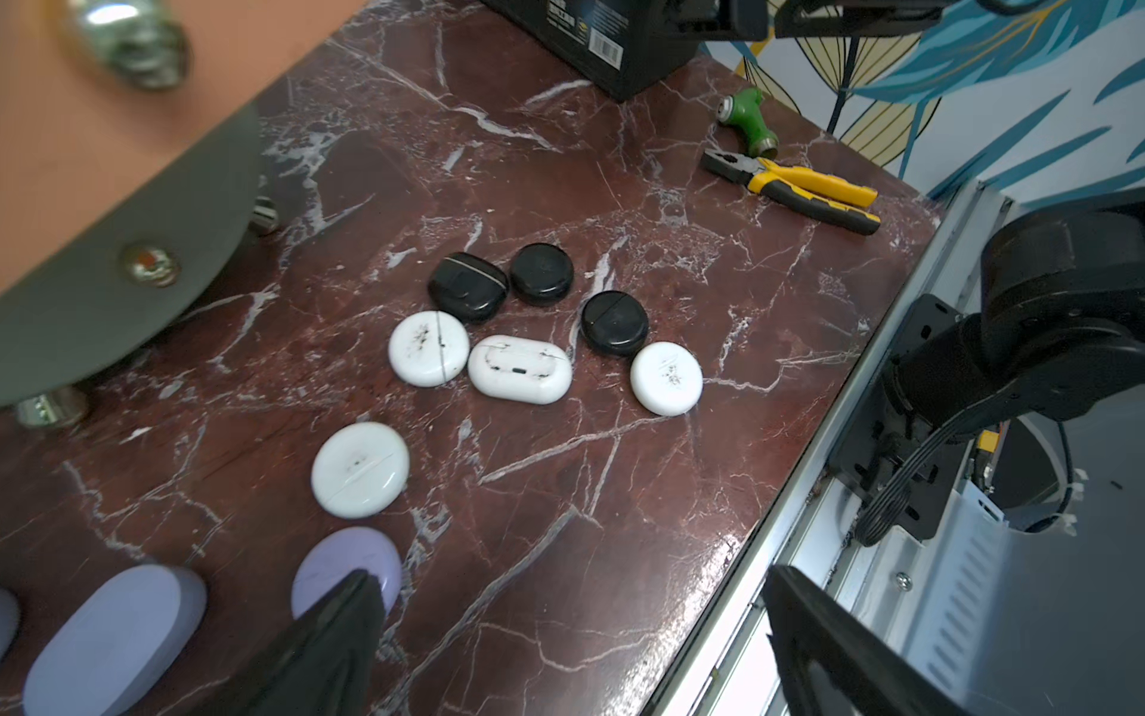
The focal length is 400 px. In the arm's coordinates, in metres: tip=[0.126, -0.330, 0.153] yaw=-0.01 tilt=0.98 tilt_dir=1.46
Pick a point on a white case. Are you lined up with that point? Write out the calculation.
White case: pixel (519, 369)
Where the gripper would land, going straight down: (531, 588)
Gap right in the picture ≈ -0.015 m
Gap up in the picture ≈ 0.115 m
Picture right, in the arm's axes = (cos(yaw), sin(yaw)) = (cos(-0.01), sin(-0.01)) = (1.000, -0.010)
Picture up, in the arm's axes = (-sin(yaw), cos(yaw)) = (0.010, 1.000)
Move = gap right · picture right + gap up · picture up = -0.015 · (1.000, -0.010) + 0.115 · (0.010, 1.000) = (-0.014, 0.115) m
New position = tip + move = (0.126, -0.330) + (-0.014, 0.115) = (0.112, -0.215) m
Distance to move = √((-0.014)² + 0.115²) = 0.116 m
Lined up (within 0.02 m)? 0.116 ≥ 0.02, so no
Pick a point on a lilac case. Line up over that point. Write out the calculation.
Lilac case: pixel (121, 639)
Where the gripper would land, going straight down: (531, 588)
Gap right in the picture ≈ -0.177 m
Gap up in the picture ≈ -0.019 m
Picture right, in the arm's axes = (cos(yaw), sin(yaw)) = (cos(-0.01), sin(-0.01)) = (1.000, -0.010)
Picture up, in the arm's axes = (-sin(yaw), cos(yaw)) = (0.010, 1.000)
Move = gap right · picture right + gap up · picture up = -0.177 · (1.000, -0.010) + (-0.019) · (0.010, 1.000) = (-0.177, -0.017) m
New position = tip + move = (0.126, -0.330) + (-0.177, -0.017) = (-0.051, -0.347) m
Distance to move = √((-0.177)² + (-0.017)²) = 0.178 m
Lined up before moving (within 0.02 m)? 0.178 ≥ 0.02, so no
